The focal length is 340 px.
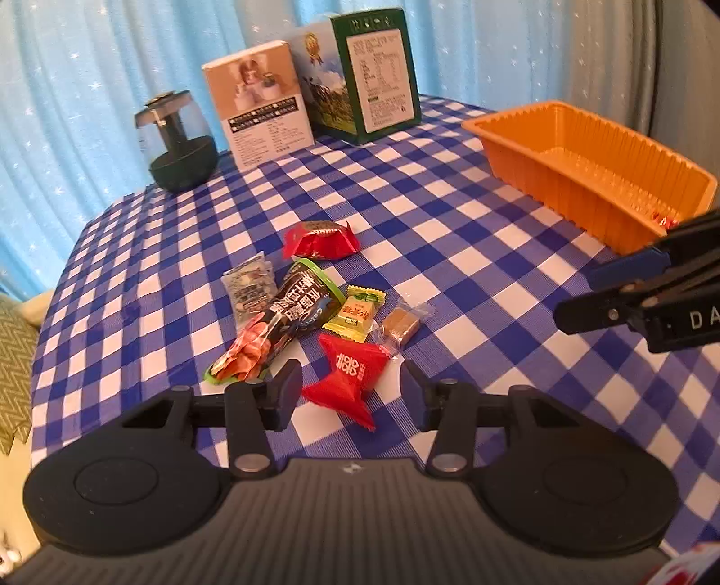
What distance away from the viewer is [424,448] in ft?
0.565

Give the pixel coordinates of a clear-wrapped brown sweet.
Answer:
(401,324)

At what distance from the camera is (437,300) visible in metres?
0.247

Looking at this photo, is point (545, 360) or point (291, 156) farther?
point (291, 156)

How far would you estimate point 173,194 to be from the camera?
0.505 meters

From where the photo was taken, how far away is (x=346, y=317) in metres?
0.238

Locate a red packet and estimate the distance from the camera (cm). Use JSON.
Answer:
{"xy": [322, 241], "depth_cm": 28.5}

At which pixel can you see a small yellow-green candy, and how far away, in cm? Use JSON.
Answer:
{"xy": [358, 313], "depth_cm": 23.8}

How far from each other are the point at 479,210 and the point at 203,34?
0.754 metres

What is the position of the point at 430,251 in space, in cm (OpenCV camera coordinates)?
(6.9, -2.9, 28.6)

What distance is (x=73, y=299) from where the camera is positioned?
342 mm

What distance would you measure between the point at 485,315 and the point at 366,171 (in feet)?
0.832

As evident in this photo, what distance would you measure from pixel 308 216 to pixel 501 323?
0.224 meters

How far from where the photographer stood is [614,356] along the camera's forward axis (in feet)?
0.583

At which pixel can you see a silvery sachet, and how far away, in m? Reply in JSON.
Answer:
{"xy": [250, 293], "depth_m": 0.260}

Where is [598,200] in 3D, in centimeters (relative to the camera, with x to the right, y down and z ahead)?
(20.6, -7.0, 21.8)

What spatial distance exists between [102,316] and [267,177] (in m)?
0.290

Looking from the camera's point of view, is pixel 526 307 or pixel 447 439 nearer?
pixel 447 439

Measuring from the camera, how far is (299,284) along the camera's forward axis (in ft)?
0.782

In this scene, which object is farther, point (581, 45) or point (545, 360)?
point (581, 45)

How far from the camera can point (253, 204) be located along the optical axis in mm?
399
